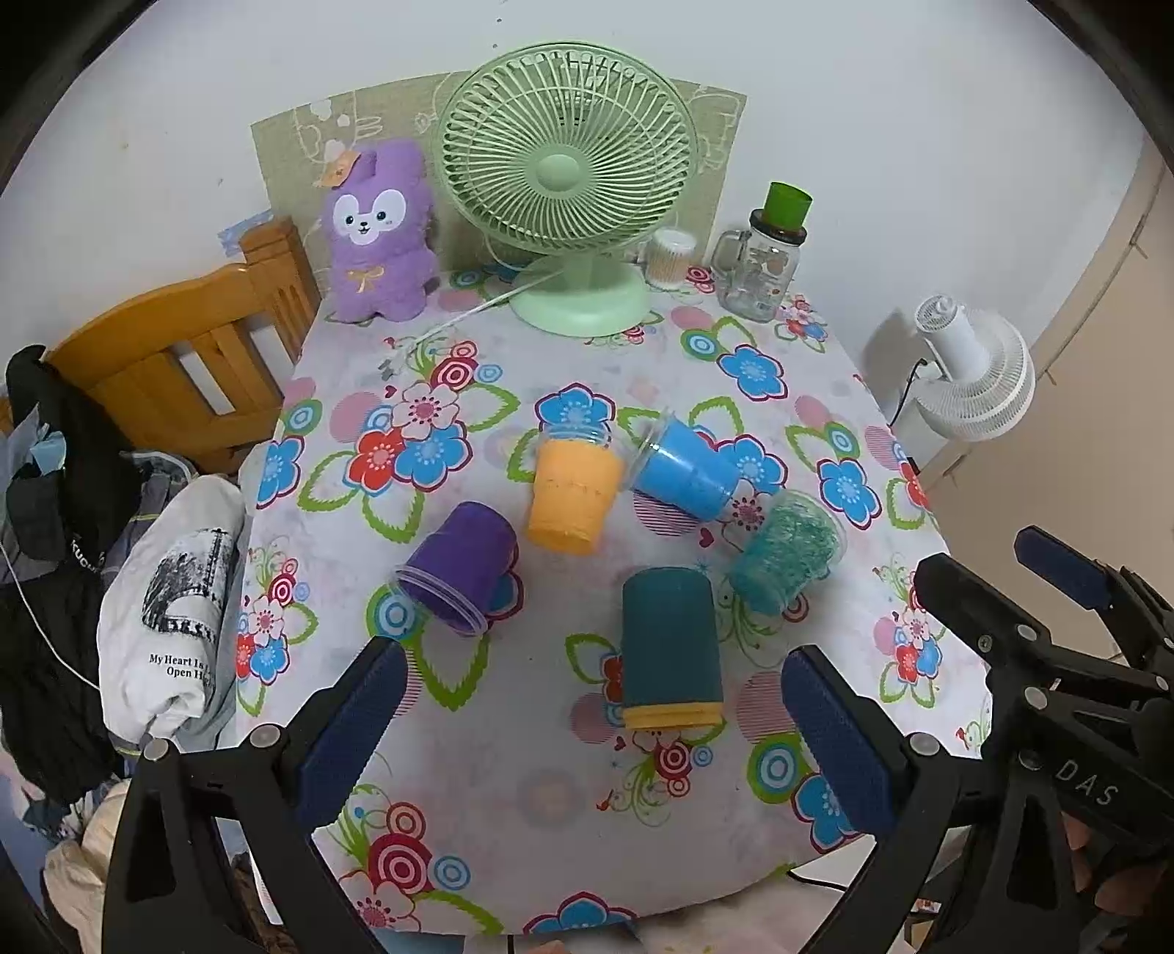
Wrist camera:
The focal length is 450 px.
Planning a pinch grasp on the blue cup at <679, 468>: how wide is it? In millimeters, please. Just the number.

80

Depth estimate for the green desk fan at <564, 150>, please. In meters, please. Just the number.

0.256

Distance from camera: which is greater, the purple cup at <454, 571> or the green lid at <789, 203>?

green lid

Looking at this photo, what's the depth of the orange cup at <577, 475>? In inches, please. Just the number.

12.6

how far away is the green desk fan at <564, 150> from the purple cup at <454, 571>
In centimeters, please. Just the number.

31.5

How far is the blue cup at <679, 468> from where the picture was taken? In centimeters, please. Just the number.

33.7

